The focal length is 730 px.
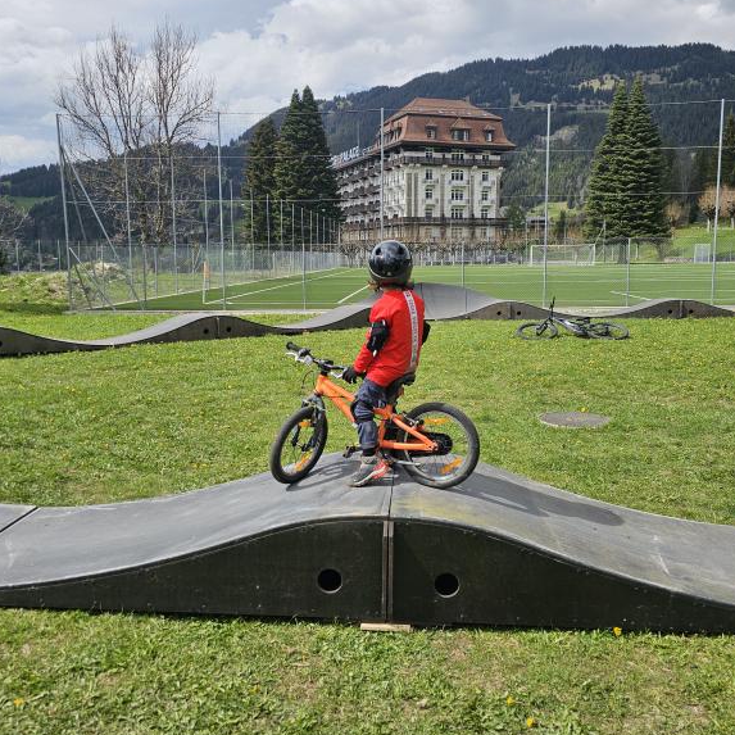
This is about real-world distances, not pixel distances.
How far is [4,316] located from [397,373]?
22.8 m

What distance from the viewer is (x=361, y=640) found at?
3.78 m

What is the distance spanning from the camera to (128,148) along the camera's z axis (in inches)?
1592

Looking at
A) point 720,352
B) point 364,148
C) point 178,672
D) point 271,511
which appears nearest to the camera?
point 178,672

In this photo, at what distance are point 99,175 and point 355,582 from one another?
36.3m

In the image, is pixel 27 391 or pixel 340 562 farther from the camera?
pixel 27 391

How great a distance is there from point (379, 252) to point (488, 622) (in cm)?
229

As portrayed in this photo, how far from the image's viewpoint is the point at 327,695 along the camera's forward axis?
3274 mm

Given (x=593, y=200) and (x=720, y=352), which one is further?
(x=593, y=200)

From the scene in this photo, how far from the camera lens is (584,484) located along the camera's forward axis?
619 cm

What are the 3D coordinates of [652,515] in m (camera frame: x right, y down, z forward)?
(1.96, 1.01, 4.98)

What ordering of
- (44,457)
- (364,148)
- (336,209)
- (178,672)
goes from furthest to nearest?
(336,209) > (364,148) > (44,457) > (178,672)

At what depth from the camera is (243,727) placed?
10.0 feet

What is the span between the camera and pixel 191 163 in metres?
30.4

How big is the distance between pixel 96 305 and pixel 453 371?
57.9ft

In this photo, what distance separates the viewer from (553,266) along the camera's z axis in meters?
52.1

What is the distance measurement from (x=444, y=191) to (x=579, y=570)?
34.2 meters

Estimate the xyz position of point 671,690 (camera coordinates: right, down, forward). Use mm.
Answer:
(1387, 1473, 3313)

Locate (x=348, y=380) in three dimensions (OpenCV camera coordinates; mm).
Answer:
(-125, 83, 4751)

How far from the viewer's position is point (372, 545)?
383 cm

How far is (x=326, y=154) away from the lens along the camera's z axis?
122 ft

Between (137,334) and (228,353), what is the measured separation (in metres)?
2.84

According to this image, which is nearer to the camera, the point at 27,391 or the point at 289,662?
the point at 289,662
